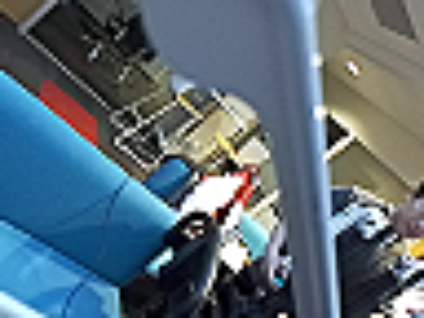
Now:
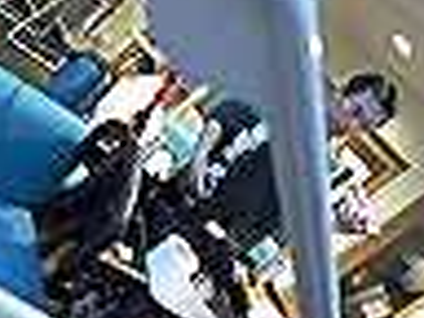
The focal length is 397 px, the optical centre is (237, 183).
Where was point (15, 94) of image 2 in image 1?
[122, 186]
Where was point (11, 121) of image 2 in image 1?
[116, 208]
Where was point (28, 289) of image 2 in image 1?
out of view
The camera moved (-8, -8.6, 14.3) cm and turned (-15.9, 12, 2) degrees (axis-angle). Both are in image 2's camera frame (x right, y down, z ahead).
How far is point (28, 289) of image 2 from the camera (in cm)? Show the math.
Match in image 1: out of view, so can't triangulate
Estimated depth ≈ 109.8 cm
